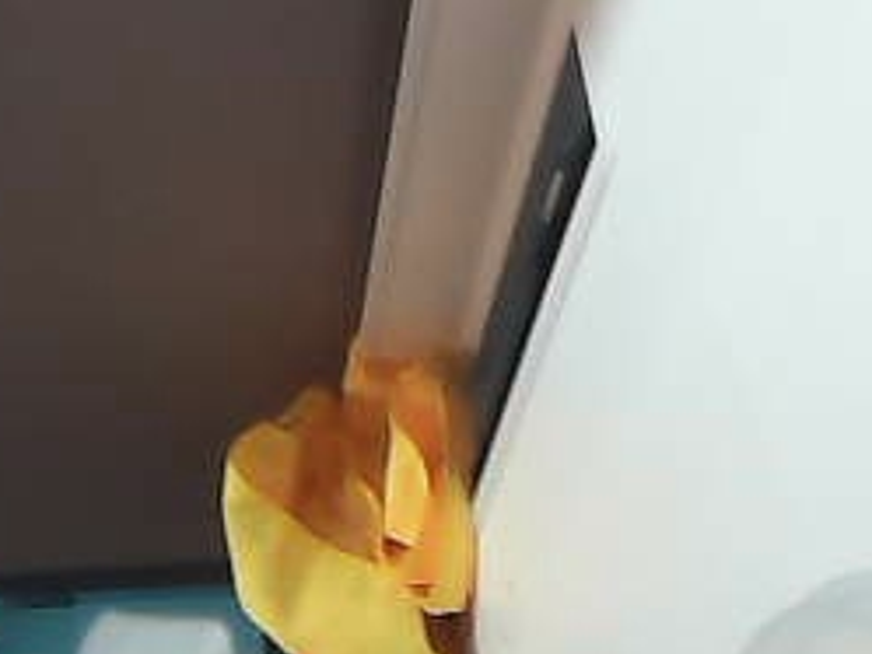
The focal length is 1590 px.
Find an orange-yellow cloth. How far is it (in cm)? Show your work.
Pixel: (341, 491)
Opposite edges: (233, 565), (471, 559)
Size in pixels = √((471 − 233)² + (565 − 559)²) = 238 px
Real size ≈ 13.4 cm
Depth = focal length × real size ÷ size in pixels = 1590 × 13.4 ÷ 238 = 89.5 cm
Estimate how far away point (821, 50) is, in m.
0.374
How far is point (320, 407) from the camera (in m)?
0.958
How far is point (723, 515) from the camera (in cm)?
45.5
